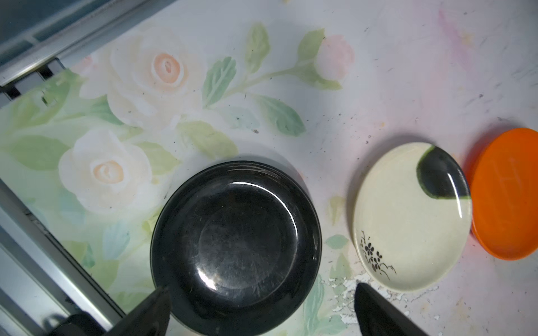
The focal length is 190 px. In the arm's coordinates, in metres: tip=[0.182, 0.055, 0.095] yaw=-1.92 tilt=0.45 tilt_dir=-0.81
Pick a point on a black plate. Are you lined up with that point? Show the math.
Black plate: pixel (236, 242)
Where the gripper would land: (239, 233)
Error right in the picture ≈ -0.004 m
Error up in the picture ≈ -0.007 m
Picture right, in the arm's axes = (cos(yaw), sin(yaw)) = (cos(-1.92), sin(-1.92)) = (-0.342, -0.940)
Picture up, in the arm's axes = (-sin(yaw), cos(yaw)) = (0.940, -0.342)
Move = error right × picture right + error up × picture up = -0.004 × (-0.342, -0.940) + (-0.007) × (0.940, -0.342) = (-0.005, 0.006) m
Target = tip + move = (0.182, 0.055) + (-0.005, 0.006) = (0.177, 0.061) m
Length of the move = √((-0.005)² + 0.006²) = 0.008 m
Lined up (within 0.02 m)? 0.008 < 0.02, so yes
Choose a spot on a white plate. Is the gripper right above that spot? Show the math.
White plate: pixel (413, 205)
Where the gripper would land: (239, 233)
Error right in the picture ≈ 0.203 m
Error up in the picture ≈ 0.019 m
Picture right, in the arm's axes = (cos(yaw), sin(yaw)) = (cos(-1.92), sin(-1.92)) = (-0.342, -0.940)
Picture up, in the arm's axes = (-sin(yaw), cos(yaw)) = (0.940, -0.342)
Move = error right × picture right + error up × picture up = 0.203 × (-0.342, -0.940) + 0.019 × (0.940, -0.342) = (-0.052, -0.197) m
Target = tip + move = (0.182, 0.055) + (-0.052, -0.197) = (0.130, -0.142) m
Length of the move = √((-0.052)² + (-0.197)²) = 0.204 m
Lined up (within 0.02 m)? 0.204 ≥ 0.02, so no
